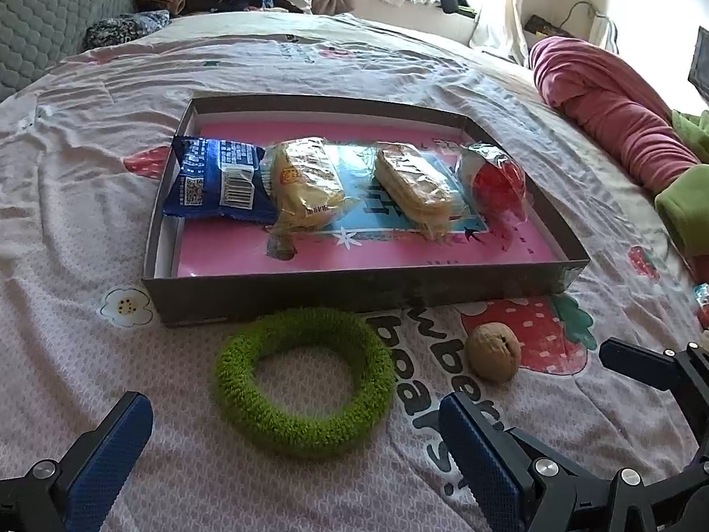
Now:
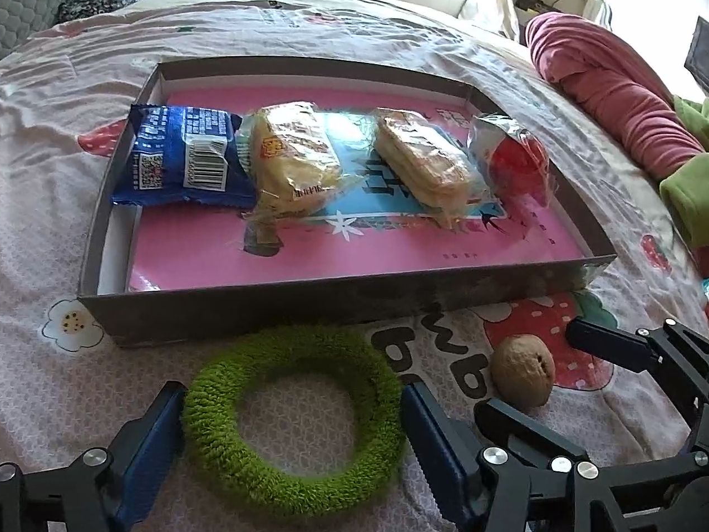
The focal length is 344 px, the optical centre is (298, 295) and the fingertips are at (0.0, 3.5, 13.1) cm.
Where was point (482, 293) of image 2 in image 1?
[459, 291]
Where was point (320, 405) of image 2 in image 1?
[323, 369]
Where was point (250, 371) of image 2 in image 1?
[265, 339]
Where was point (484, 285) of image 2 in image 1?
[460, 284]
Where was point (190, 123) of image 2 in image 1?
[223, 154]
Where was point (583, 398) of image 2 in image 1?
[553, 380]
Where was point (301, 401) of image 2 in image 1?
[307, 366]
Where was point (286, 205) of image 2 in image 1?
[300, 221]
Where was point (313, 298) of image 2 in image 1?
[320, 291]
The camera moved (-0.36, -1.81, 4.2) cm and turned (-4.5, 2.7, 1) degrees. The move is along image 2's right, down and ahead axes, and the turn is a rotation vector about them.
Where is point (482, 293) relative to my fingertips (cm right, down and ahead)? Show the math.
Same point in image 1: (459, 291)
Lens distortion: too large to triangulate
Depth by eye ≈ 14.8 cm
Right of the camera ≈ 8.8 cm
Down from the camera ≈ -0.1 cm
Offset = (right, down, depth) - fingertips = (8.8, -0.1, 14.8) - (0.0, 3.5, 13.1) = (8.8, -3.6, 1.7) cm
If I closed now, would that point be between the fingertips? no
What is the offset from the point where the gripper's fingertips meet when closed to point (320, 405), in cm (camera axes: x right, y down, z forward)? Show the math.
Same point in image 1: (323, 369)
Lens distortion: small
Without the rotation = (323, 369) rotated by (4.5, -2.7, -1) degrees = (308, 341)
Disparity in y = 341 - 405 = -64 px
Pixels from centre = 341 - 295 = 46 px
Depth = (focal length · move down - pixels from centre · move ahead) / disparity = (344 · (-1.81) - 46 · 4.2) / (-64) = (-622.64 - 193.2) / (-64) = -815.84 / (-64) = 12.7 cm
Right of the camera = (x - centre x) · depth / focal length = (320 - 298) · 12.7 / 344 = 0.8 cm
Down from the camera = (y - centre y) · depth / focal length = (405 - 295) · 12.7 / 344 = 4.1 cm
Offset = (right, down, depth) - fingertips = (0.8, 4.1, 12.7) - (0.0, 3.5, 13.1) = (0.8, 0.6, -0.4) cm
If I closed now, would that point be between the fingertips? yes
